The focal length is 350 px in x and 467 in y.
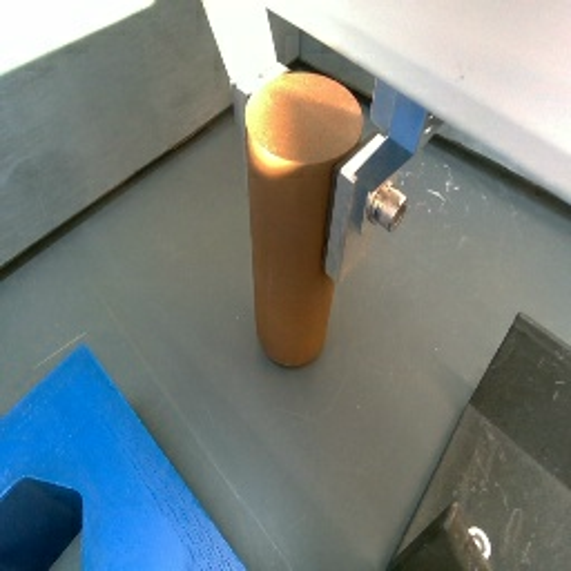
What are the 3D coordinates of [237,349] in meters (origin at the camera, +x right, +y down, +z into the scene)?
(-0.023, 0.026, 0.199)

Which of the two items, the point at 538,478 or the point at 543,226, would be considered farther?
the point at 543,226

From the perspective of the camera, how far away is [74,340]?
0.672 ft

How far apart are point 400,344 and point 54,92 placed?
0.843ft

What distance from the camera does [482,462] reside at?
0.520ft

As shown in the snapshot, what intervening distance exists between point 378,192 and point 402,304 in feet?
0.376

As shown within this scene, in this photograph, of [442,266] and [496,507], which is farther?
[442,266]

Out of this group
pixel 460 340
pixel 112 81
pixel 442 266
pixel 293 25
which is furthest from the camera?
pixel 293 25

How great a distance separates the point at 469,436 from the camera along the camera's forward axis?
16.5 centimetres

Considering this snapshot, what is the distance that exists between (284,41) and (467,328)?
0.257 m

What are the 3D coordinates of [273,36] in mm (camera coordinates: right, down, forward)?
(-5, -175, 322)

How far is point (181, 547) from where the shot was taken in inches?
4.21

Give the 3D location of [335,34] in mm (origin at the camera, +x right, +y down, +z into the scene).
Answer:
(14, -46, 84)

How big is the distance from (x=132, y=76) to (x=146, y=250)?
106 millimetres

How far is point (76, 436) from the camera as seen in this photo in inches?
4.93

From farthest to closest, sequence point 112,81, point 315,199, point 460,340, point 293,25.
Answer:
point 293,25, point 112,81, point 460,340, point 315,199

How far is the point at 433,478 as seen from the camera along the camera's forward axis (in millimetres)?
156

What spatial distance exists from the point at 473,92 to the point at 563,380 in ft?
0.451

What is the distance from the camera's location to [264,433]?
175mm

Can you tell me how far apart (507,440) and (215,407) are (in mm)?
142

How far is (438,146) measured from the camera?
287mm

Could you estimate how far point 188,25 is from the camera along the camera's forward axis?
28.1cm

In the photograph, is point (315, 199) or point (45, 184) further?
point (45, 184)
